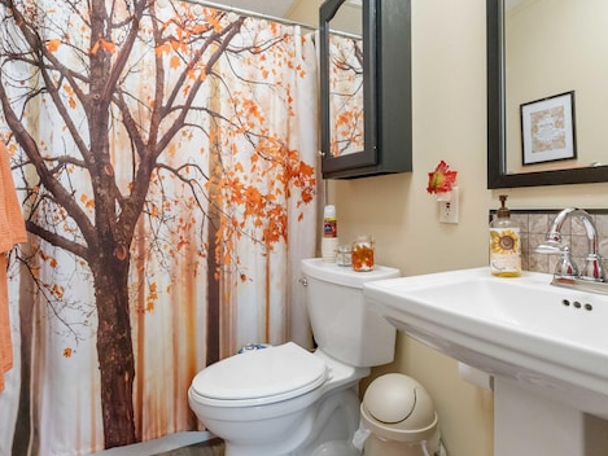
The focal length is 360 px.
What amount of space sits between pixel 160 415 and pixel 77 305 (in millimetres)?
568

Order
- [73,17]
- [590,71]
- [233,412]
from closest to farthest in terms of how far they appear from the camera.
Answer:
1. [590,71]
2. [233,412]
3. [73,17]

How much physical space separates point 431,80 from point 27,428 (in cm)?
188

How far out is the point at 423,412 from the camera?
1.10m

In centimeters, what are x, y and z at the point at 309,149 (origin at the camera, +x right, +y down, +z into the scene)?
(2, -38, 174)

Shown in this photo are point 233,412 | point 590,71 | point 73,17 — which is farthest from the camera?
point 73,17

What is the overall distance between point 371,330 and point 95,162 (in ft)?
3.97

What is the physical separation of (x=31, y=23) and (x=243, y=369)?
144 cm

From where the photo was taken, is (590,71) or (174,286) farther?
(174,286)

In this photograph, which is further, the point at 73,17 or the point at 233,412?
the point at 73,17

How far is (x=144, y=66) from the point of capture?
1394 mm

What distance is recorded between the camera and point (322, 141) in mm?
1600

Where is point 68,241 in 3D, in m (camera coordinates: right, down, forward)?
(-0.88, 0.05, 1.29)

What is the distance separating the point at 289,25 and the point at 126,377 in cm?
169

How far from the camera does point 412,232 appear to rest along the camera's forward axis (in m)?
1.32

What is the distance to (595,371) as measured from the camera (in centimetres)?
46

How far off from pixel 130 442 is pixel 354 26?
1865mm

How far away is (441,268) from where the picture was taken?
3.94 ft

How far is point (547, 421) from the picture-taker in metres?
0.69

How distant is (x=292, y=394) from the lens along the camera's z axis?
3.68 feet

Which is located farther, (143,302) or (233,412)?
(143,302)

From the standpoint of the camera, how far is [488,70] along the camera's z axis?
3.44 ft

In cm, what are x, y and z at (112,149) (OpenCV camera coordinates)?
(-75, -30, 136)
